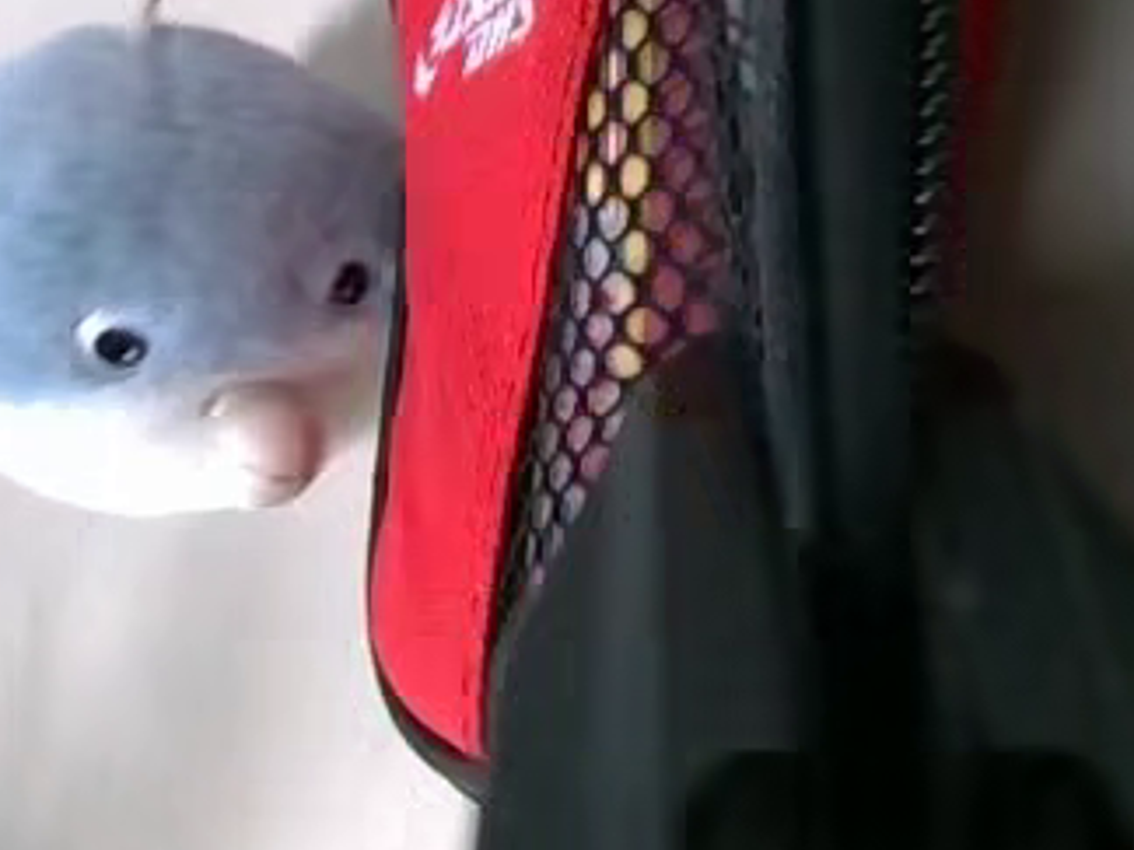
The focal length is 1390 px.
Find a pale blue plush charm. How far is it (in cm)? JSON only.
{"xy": [131, 250], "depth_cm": 18.9}
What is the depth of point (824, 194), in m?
0.072
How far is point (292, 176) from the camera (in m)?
0.198
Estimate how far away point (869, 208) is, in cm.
7.2
